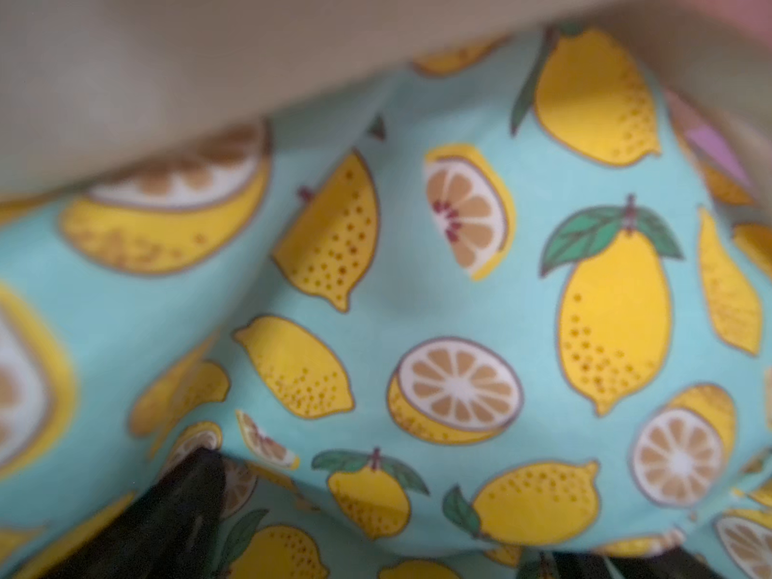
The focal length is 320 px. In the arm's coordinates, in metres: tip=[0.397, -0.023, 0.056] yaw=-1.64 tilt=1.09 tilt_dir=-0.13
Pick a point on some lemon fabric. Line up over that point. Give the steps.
Lemon fabric: at (348, 242)
Where the gripper would land: (379, 471)
Gap right in the picture ≈ -0.014 m
Gap up in the picture ≈ 0.028 m
Picture right, in the arm's axes = (cos(yaw), sin(yaw)) = (cos(-1.64), sin(-1.64)) = (-0.069, -0.998)
Picture up, in the arm's axes = (-sin(yaw), cos(yaw)) = (0.998, -0.069)
Move = gap right × picture right + gap up × picture up = -0.014 × (-0.069, -0.998) + 0.028 × (0.998, -0.069) = (0.029, 0.012) m
Goal = tip + move = (0.397, -0.023) + (0.029, 0.012) = (0.426, -0.011) m
Distance to move = √(0.029² + 0.012²) = 0.031 m
Already lined up (within 0.02 m)? 0.031 ≥ 0.02, so no
